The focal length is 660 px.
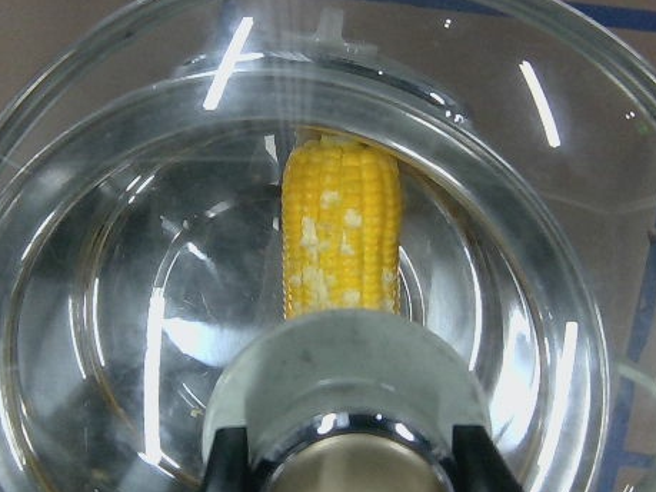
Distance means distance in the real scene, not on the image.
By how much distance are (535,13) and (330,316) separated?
0.328 ft

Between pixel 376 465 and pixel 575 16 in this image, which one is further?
pixel 575 16

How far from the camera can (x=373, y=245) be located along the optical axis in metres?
0.26

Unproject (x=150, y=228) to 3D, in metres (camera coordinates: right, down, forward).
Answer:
(-0.074, -0.007, 0.274)

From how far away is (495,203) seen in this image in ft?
0.74

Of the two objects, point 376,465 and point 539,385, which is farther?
point 539,385

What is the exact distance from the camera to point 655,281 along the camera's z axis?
343mm

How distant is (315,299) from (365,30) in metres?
0.14

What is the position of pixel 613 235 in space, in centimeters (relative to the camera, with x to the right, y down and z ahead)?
(14.1, -0.5, 33.5)

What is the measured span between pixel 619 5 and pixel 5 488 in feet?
1.11

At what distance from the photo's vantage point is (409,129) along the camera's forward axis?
0.711 ft

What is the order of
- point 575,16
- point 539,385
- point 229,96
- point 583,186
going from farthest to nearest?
point 583,186 → point 539,385 → point 229,96 → point 575,16

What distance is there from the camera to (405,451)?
132 mm

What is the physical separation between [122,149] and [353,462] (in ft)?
0.41

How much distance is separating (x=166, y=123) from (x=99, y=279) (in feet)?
0.27

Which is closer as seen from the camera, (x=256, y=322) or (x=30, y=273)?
(x=30, y=273)

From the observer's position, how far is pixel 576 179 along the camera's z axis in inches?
12.94

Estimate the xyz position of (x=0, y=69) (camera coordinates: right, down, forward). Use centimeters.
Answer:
(-17.4, -9.4, 34.3)

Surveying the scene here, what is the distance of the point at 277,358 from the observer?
0.498ft

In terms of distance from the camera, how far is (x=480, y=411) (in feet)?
0.52

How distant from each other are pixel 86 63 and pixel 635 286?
0.29 m

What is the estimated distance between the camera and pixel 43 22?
338mm

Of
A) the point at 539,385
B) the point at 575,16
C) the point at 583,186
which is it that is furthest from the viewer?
the point at 583,186
